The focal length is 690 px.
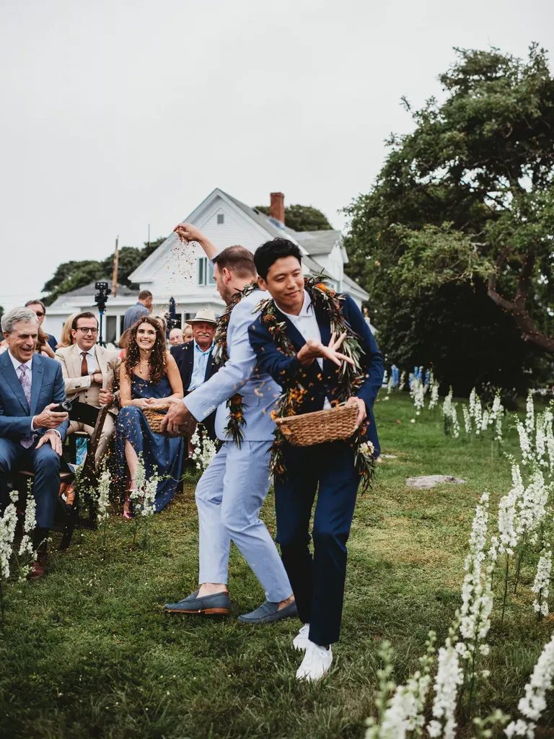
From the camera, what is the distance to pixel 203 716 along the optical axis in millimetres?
3236

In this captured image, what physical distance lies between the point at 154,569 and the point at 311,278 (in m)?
2.94

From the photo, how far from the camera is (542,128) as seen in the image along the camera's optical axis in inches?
798

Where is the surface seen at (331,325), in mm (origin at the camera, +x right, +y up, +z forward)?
(297, 242, 3760)

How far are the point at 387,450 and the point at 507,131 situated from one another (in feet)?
41.1

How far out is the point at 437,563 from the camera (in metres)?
5.76

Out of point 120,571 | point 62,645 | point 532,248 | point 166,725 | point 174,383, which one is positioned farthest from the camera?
point 532,248

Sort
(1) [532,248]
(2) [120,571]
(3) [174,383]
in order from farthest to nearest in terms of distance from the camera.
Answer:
(1) [532,248] → (3) [174,383] → (2) [120,571]

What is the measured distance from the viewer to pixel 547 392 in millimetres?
25922

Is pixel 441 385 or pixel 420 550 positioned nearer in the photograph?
pixel 420 550

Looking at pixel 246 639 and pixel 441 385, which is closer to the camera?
pixel 246 639

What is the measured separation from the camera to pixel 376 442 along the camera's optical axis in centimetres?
377

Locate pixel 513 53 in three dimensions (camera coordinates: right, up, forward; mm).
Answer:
(7349, 9840, 21484)

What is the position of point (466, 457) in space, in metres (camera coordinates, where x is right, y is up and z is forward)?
(3.09, -1.44, 11.28)

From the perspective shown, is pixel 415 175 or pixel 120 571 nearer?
pixel 120 571

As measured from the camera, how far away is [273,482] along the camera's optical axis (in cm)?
377

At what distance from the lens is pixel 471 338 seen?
24.7 m

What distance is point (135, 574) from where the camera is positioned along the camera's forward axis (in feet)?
17.8

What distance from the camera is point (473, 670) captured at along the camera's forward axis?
309cm

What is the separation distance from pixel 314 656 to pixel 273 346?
1637mm

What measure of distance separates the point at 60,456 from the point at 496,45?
21.1 metres

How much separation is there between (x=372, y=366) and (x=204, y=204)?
3649 cm

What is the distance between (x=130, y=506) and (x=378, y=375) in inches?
173
